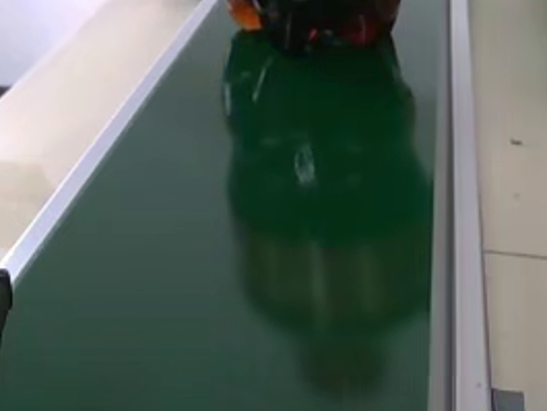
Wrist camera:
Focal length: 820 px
pixel (428, 32) camera distance:
0.275 metres
camera-nearest of pixel (409, 370) and pixel (382, 3):
pixel (409, 370)
point-to-point distance pixel (537, 236)–pixel (428, 32):
0.085 metres
pixel (537, 236) range from camera:
0.301 metres
pixel (219, 7) depth from viewpoint:
0.307 metres
